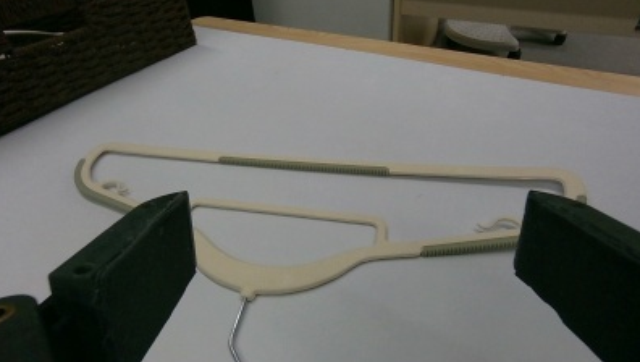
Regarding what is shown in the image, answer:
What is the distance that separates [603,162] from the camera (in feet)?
0.877

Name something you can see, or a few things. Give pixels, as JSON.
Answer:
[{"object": "hanger", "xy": [290, 278]}]

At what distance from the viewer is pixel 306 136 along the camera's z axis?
0.330 m

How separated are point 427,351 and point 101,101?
44.3cm

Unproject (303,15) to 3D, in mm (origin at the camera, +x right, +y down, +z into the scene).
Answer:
(-79, -778, 1647)

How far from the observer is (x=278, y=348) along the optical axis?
0.610 ft

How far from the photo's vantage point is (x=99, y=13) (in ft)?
1.364

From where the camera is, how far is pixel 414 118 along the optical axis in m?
0.336

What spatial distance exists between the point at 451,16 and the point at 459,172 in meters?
1.310

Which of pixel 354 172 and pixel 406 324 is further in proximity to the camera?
pixel 354 172

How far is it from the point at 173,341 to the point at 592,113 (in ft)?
1.244

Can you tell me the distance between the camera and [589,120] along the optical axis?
30.7 centimetres

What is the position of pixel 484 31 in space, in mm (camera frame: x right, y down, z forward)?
(806, -735, 1713)

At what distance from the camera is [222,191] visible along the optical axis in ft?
0.930

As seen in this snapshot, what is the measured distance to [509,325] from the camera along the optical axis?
0.183m

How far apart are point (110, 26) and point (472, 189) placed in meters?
0.454

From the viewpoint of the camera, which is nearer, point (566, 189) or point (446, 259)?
point (446, 259)
